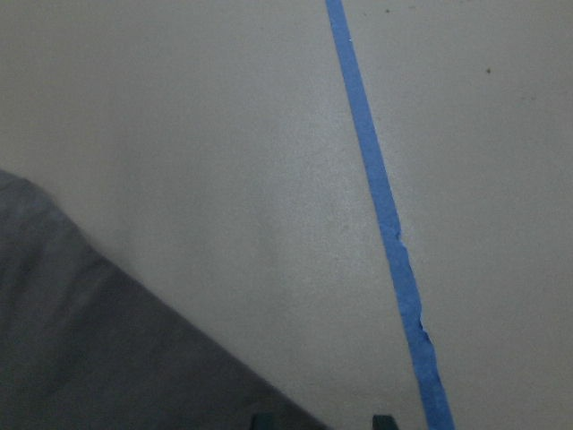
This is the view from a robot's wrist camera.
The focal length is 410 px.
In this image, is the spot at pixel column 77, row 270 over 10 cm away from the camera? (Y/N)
Y

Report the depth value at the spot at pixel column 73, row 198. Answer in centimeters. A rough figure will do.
21 cm

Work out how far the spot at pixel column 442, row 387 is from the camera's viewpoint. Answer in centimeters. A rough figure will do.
17 cm

